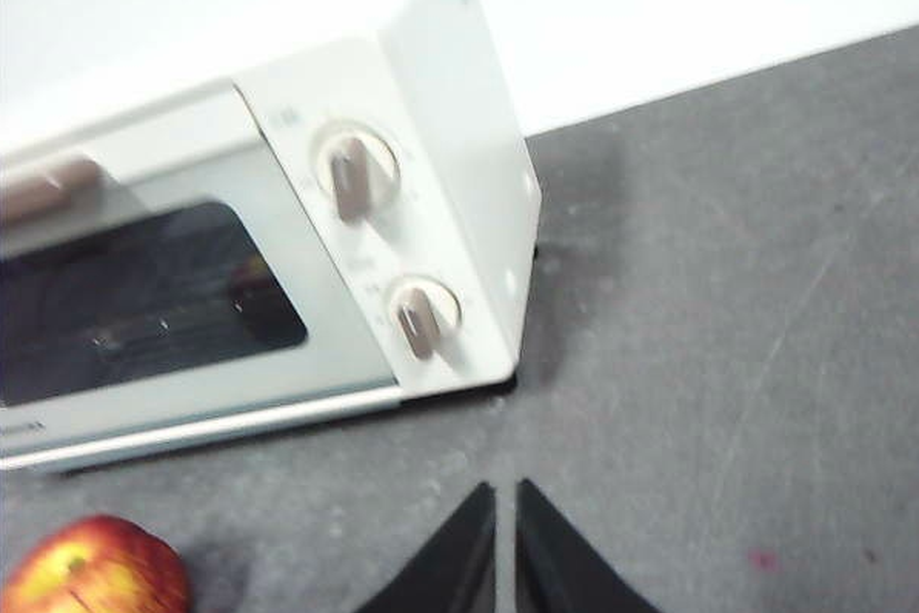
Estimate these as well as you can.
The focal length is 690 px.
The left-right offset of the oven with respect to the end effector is 11.2 centimeters left.
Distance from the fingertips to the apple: 24.1 centimeters.
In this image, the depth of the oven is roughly 32.3 centimeters.
